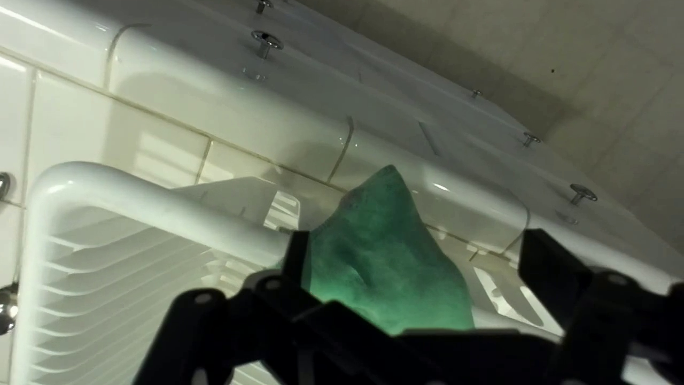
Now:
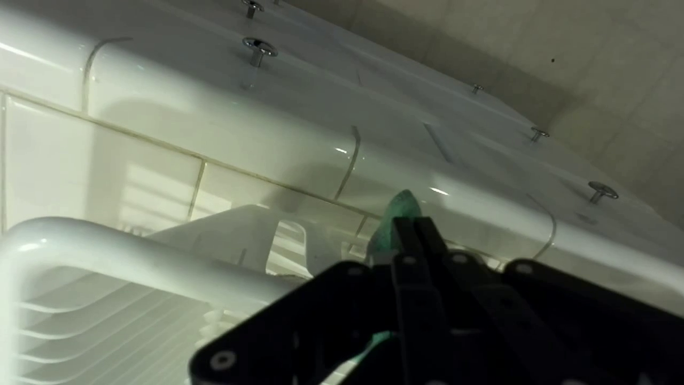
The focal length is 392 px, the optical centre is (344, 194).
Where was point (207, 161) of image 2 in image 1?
[213, 140]
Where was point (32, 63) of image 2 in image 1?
[63, 41]
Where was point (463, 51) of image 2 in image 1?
[465, 57]
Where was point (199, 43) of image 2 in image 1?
[210, 33]
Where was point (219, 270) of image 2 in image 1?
[222, 222]
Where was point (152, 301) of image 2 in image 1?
[158, 258]
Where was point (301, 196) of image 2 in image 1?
[297, 176]
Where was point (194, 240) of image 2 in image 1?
[201, 198]
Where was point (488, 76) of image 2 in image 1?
[489, 83]
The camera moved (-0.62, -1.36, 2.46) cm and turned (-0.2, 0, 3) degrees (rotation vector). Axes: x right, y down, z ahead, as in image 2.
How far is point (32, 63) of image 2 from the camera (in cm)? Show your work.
Same point in image 1: (63, 41)
Lens distortion: small
Without the rotation = (63, 41) rotated by (0.2, 0, -3) degrees = (55, 54)
Parallax in x = 55 − 32 = 23 px
Pixels from centre = 55 − 344 = -289 px
Depth = (focal length × move right − pixels from centre × move ahead) ÷ parallax = (392 × (-0.62) − (-289) × 2.46) ÷ 23 = (-243.04 − (-710.94)) ÷ 23 = 467.9 ÷ 23 = 20.3 cm
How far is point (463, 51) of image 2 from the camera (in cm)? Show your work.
Same point in image 1: (465, 57)
Lens distortion: small
Without the rotation = (465, 57) rotated by (0.2, 0, -3) degrees = (458, 49)
Parallax in x = 458 − 463 = -5 px, too small to triangulate
Depth by eye ≈ 112.0 cm
